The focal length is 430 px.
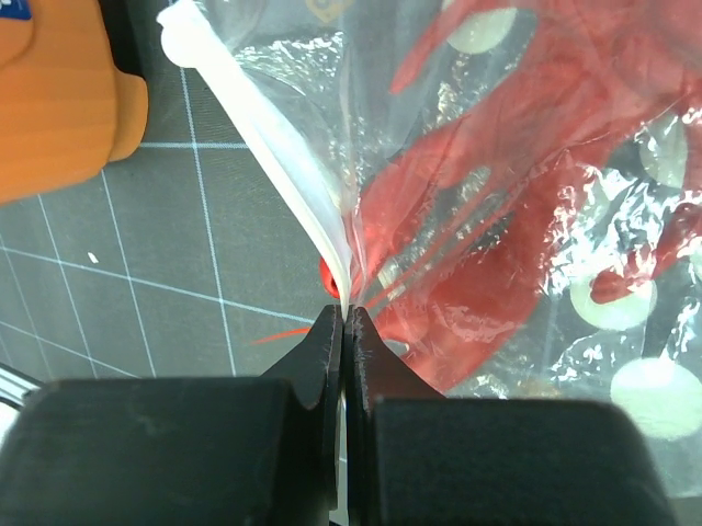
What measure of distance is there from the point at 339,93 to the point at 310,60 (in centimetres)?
1.9

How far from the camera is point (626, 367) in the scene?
0.185 m

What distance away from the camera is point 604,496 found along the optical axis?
0.029 m

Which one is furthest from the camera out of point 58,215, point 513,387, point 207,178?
point 58,215

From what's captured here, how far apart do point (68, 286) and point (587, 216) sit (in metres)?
0.442

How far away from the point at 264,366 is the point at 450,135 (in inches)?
8.26

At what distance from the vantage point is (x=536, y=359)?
0.653 ft

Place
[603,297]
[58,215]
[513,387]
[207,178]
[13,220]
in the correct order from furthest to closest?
[13,220], [58,215], [207,178], [513,387], [603,297]

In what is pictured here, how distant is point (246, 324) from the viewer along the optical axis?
30.3 centimetres

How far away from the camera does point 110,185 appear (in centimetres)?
32.4

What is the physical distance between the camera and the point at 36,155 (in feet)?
0.731

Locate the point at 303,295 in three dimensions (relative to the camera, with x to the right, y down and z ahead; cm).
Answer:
(-3.1, 2.0, 26.7)

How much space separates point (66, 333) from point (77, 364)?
0.124 feet

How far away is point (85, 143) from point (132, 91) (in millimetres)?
43

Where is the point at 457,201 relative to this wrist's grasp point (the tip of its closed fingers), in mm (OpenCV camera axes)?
(49, -45, 40)

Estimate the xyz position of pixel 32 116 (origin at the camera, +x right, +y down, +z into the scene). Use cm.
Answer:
(-15.9, -7.3, 21.1)

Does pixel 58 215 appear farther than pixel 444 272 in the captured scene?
Yes

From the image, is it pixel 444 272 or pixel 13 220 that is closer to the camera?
pixel 444 272

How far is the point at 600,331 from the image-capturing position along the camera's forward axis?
185mm

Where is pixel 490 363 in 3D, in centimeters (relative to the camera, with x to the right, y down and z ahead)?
(6.6, 4.9, 20.6)

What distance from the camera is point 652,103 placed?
0.490ft

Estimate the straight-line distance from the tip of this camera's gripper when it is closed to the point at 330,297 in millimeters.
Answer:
108

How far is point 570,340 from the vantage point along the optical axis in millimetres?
191

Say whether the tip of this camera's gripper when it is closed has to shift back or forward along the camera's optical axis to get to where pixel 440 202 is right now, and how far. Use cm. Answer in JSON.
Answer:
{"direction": "forward", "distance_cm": 4.3}

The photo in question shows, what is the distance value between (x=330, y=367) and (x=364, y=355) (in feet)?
0.033

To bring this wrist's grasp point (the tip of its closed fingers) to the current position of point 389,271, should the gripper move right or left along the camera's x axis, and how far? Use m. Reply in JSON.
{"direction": "right", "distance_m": 0.021}

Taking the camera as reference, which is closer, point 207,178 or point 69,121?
point 69,121
